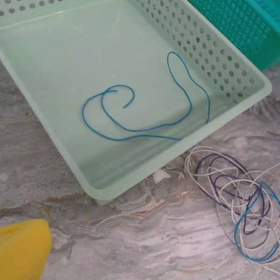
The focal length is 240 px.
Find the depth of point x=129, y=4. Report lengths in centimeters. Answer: From the lens, point x=129, y=4 is about 44.2 centimeters away.
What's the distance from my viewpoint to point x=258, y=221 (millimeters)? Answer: From the lens, point x=258, y=221 is about 290 millimeters away.
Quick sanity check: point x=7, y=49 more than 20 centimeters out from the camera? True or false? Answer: true
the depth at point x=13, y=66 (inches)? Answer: Along the camera's viewing axis, point x=13, y=66 is 13.8 inches out.
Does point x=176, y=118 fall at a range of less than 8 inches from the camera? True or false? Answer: false
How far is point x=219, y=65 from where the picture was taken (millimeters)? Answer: From the lens, point x=219, y=65 is about 340 millimeters away.
